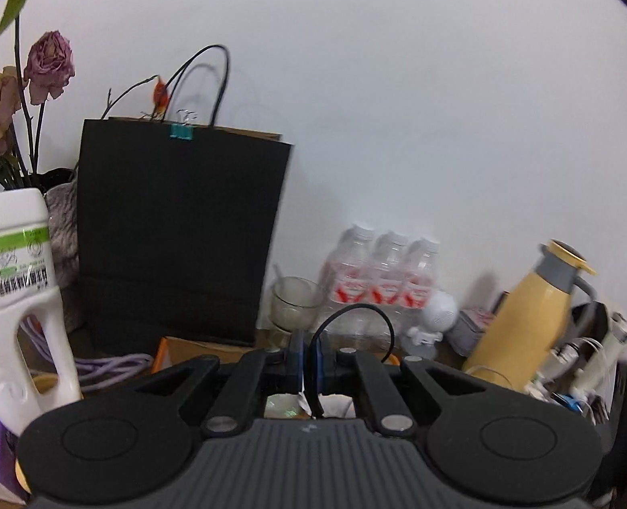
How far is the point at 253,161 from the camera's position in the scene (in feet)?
0.97

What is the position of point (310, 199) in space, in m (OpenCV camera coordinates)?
(-0.005, -0.082, 0.441)

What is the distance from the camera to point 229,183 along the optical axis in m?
0.30

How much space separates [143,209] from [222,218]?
0.10 meters

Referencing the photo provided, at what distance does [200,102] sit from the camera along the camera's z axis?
346 mm

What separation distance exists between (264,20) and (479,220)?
500 millimetres

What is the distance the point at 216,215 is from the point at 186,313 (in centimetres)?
13.9

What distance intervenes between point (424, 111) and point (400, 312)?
346 millimetres

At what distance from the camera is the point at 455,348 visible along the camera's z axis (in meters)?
0.59

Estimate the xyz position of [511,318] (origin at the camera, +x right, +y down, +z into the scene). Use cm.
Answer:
(34.1, 10.7, 42.6)

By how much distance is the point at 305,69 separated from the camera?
352 millimetres

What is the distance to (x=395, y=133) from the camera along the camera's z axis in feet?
1.36

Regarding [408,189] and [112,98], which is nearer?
[112,98]

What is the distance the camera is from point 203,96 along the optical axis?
0.34 m

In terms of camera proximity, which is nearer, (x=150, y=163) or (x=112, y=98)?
(x=150, y=163)

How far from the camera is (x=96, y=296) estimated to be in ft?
1.06

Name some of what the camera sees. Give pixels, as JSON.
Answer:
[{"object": "white detergent jug", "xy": [25, 283]}, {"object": "thin black cable", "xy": [357, 305]}]

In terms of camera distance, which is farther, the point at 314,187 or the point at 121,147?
the point at 314,187
